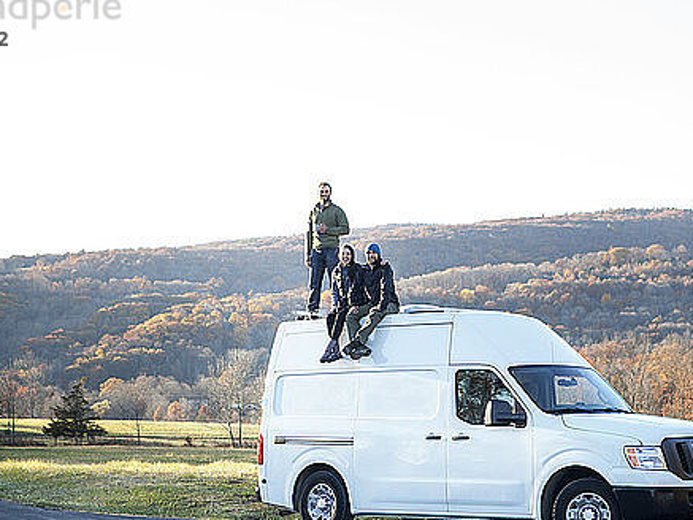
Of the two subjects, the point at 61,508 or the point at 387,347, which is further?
the point at 61,508

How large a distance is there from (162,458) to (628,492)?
46.3 metres

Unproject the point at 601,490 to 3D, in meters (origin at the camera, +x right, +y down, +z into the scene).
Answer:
(3.25, 2.93, 14.27)

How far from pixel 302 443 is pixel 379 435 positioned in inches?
64.7

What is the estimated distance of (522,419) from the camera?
1525 cm

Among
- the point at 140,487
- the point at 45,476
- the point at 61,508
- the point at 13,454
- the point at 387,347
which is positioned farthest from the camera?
the point at 13,454

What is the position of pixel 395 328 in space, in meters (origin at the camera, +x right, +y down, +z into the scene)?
(0.75, 1.06, 17.31)

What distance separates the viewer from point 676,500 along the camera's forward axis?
14.0m

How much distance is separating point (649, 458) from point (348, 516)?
5127 millimetres

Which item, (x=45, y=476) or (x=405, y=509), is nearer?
(x=405, y=509)

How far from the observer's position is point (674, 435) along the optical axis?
1431 cm

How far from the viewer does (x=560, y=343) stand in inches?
656

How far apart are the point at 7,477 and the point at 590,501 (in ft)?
98.8

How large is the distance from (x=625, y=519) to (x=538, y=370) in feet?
8.63

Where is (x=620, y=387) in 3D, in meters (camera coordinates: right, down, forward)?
(15.97, 7.43, 65.39)

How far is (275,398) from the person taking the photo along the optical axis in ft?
61.3

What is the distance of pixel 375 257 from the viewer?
1822 cm

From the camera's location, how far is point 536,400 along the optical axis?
1535cm

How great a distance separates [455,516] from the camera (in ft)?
51.6

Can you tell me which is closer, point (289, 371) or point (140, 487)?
point (289, 371)

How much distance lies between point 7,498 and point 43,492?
3046 millimetres

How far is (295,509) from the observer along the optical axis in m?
17.9

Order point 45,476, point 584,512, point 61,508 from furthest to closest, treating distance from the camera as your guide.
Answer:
point 45,476 → point 61,508 → point 584,512
